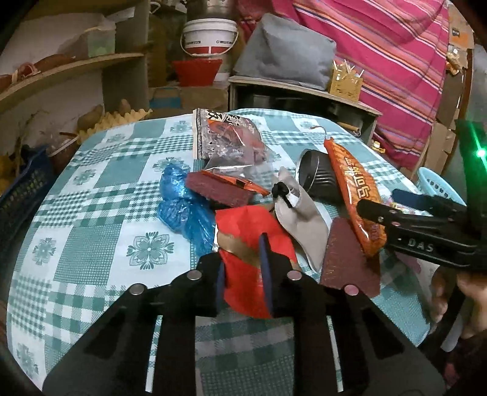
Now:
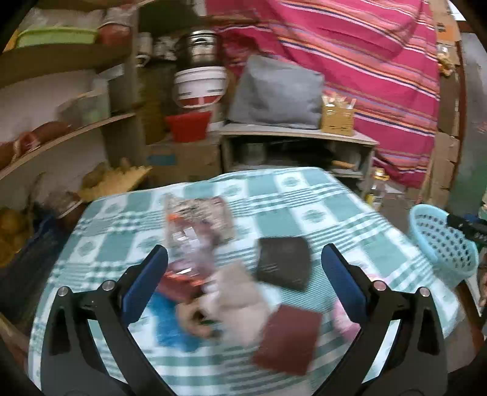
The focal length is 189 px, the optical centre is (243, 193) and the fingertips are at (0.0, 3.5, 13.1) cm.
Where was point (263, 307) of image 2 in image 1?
[323, 218]
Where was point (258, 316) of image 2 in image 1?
[322, 228]
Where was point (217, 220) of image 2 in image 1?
[253, 136]
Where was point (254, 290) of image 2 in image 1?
[310, 201]
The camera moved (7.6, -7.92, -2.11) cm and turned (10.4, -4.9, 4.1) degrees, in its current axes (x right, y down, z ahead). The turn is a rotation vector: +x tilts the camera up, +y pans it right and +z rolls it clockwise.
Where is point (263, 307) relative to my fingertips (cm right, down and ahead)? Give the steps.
In image 1: (323, 218)
Lens distortion: noticeable, but triangulation still works here
With the camera's turn undone = (323, 218) rotated by (-10.4, 4.9, -4.1) degrees = (350, 249)
Shift in x = 350 - 263 = 87 px
Pixels from centre = 350 - 243 = 107 px
Depth = (focal length × move right - pixels from centre × move ahead) / shift = (189 × 7.6 - 107 × (-2.11)) / 87 = (1436.4 - (-225.77)) / 87 = 1662.17 / 87 = 19.1 cm
Right of the camera ≈ 2.3 cm
Down from the camera ≈ 13.2 cm
Offset = (right, down, depth) - fingertips = (2.3, 13.2, 19.1) - (0.0, 3.5, 13.1) = (2.3, 9.7, 6.0) cm
Between the fingers? no
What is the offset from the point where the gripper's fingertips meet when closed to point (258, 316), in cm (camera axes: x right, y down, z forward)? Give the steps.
In image 1: (322, 228)
Lens distortion: noticeable, but triangulation still works here
With the camera's turn undone = (322, 228) rotated by (-10.4, 4.9, -4.1) degrees = (350, 260)
Shift in x = 350 - 258 = 92 px
Pixels from centre = 350 - 243 = 107 px
Depth = (focal length × move right - pixels from centre × move ahead) / shift = (189 × 7.6 - 107 × (-2.11)) / 92 = (1436.4 - (-225.77)) / 92 = 1662.17 / 92 = 18.1 cm
Right of the camera ≈ 1.7 cm
Down from the camera ≈ 14.0 cm
Offset = (right, down, depth) - fingertips = (1.7, 14.0, 18.1) - (0.0, 3.5, 13.1) = (1.7, 10.5, 5.0) cm
Between the fingers? no
